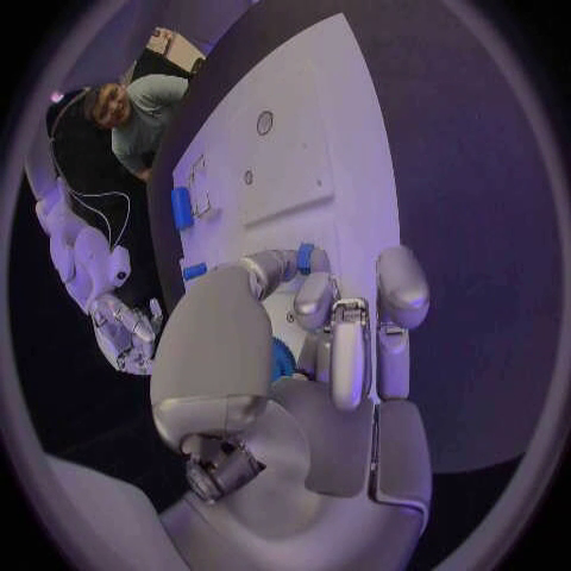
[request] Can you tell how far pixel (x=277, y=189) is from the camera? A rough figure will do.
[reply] 15 cm
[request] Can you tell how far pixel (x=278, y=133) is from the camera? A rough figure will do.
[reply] 13 cm
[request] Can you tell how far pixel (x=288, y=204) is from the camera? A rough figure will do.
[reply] 15 cm
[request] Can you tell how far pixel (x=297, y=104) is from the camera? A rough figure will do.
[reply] 12 cm
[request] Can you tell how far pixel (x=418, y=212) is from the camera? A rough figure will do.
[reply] 10 cm
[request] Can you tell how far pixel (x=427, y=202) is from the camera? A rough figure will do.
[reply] 9 cm
